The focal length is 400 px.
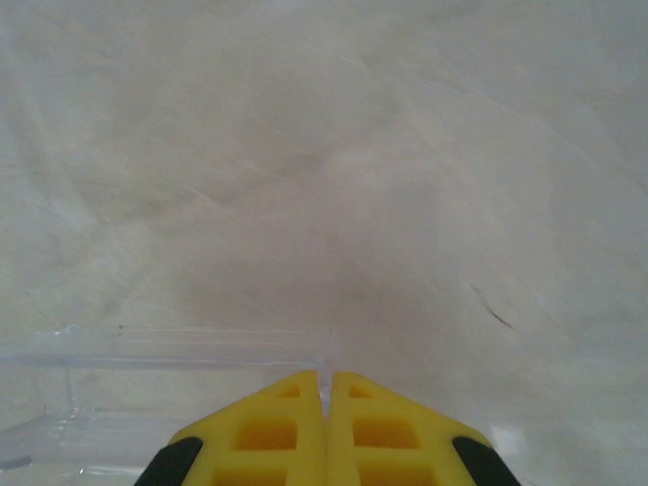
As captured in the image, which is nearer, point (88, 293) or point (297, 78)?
point (297, 78)

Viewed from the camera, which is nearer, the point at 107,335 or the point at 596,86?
the point at 596,86

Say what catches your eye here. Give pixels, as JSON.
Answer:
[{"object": "see-through plastic box", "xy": [152, 375]}]

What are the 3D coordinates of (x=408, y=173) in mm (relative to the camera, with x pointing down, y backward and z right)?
(-30, -168, 38)

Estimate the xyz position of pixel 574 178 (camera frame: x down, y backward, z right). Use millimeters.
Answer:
(-26, -155, 101)

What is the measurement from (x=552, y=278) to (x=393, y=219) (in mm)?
68

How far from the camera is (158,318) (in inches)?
7.76

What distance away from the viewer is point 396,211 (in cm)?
17.0

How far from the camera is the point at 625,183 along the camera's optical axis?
15.2cm

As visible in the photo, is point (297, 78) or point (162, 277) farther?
point (162, 277)

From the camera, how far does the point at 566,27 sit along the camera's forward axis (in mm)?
151

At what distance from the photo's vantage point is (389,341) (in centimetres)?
17.6

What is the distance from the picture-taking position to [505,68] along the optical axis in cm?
15.6

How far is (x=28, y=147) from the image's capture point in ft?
0.67

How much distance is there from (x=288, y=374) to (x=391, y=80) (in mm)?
137

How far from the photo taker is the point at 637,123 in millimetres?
150

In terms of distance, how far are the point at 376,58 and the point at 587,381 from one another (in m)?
0.16

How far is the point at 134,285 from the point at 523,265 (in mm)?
180
